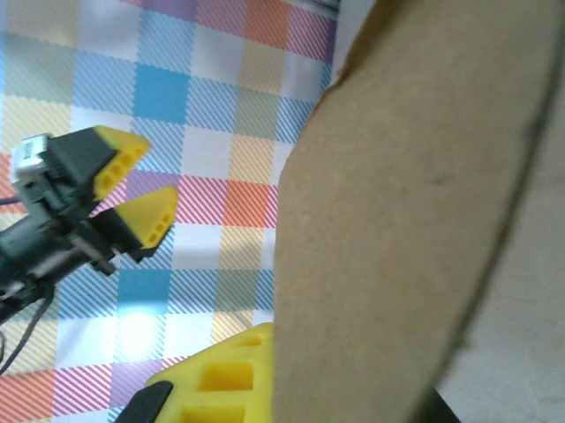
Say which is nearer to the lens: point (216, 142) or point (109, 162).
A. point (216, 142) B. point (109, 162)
B
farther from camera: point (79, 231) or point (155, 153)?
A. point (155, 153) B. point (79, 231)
A
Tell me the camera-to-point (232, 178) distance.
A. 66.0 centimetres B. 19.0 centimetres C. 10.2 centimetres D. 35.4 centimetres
A
